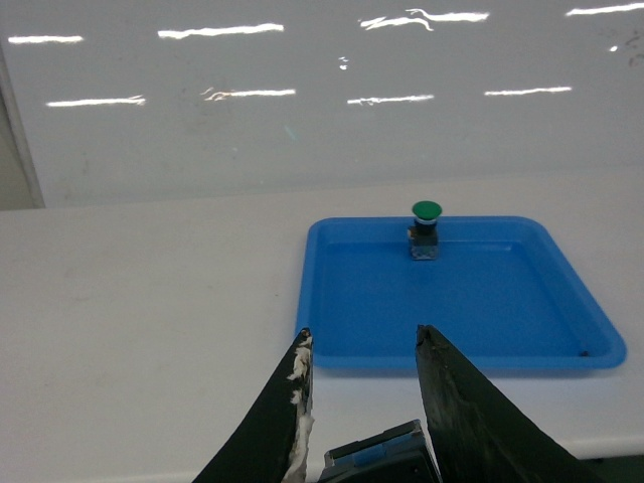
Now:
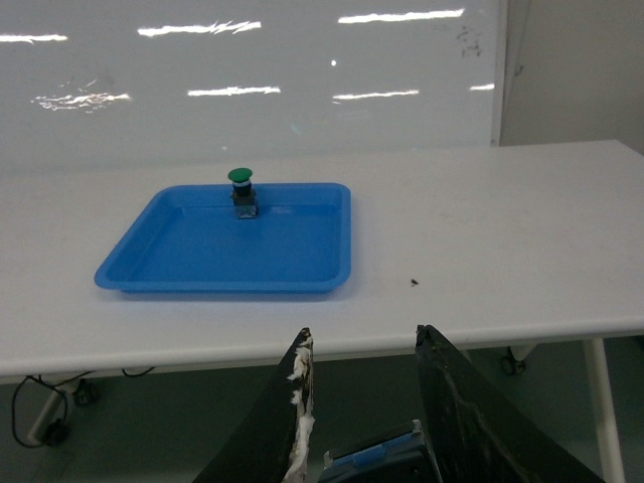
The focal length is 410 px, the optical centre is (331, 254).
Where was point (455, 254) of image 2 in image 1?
out of view
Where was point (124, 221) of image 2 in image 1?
[274, 263]
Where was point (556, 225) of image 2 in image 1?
out of view
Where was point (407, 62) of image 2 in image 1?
[568, 70]
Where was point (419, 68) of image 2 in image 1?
[581, 77]
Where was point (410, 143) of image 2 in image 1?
[559, 161]
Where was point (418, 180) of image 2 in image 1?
[595, 208]
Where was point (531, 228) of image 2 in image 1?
out of view
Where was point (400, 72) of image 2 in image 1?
[559, 82]
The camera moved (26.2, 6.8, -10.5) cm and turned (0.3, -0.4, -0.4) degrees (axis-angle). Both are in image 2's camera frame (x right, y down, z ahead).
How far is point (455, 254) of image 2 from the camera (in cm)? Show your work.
In image 1: out of view, so can't triangulate
Depth ~ 56.6 cm
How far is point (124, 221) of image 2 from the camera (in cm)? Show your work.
In image 1: (274, 263)
Lens distortion: small
Corrected for the turn = (274, 263) rotated by (-0.3, 0.4, 0.4) degrees = (277, 265)
Shift in x = 277 - 124 = 153 px
Pixels from centre = 277 - 331 = -54 px
Depth = (focal length * move right - pixels from centre * move ahead) / shift = (410 * 26.2 - (-54) * (-10.5)) / 153 = (10742 - 567) / 153 = 10175 / 153 = 66.5 cm
